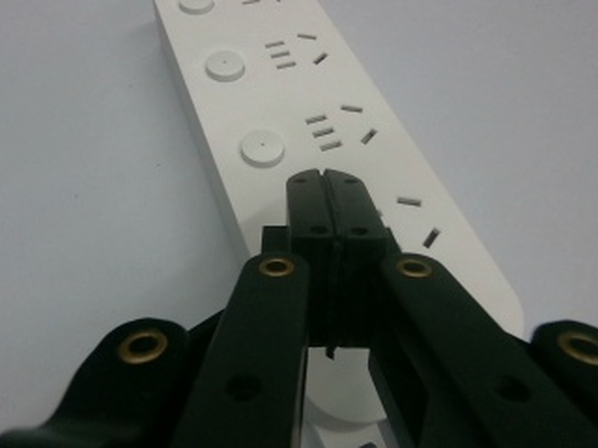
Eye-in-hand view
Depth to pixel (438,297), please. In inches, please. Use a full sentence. Seen from the camera, pixel (438,297) lies at a depth of 2.7 in.
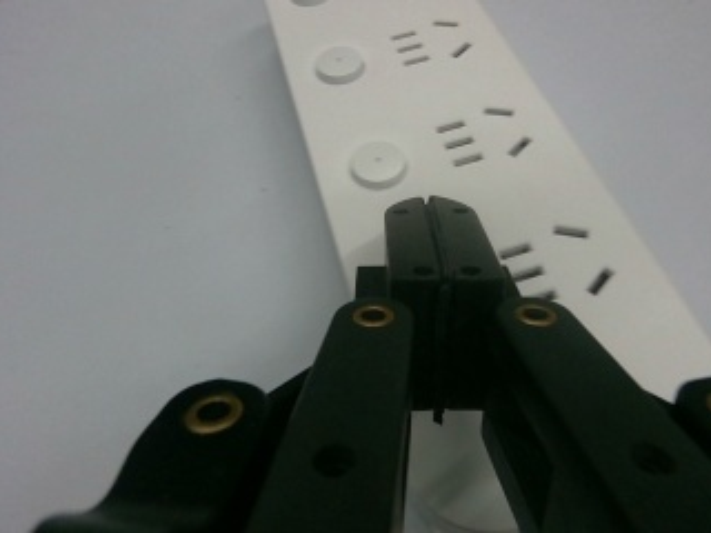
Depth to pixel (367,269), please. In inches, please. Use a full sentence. Seen from the camera, pixel (367,269) lies at a depth of 3.7 in.
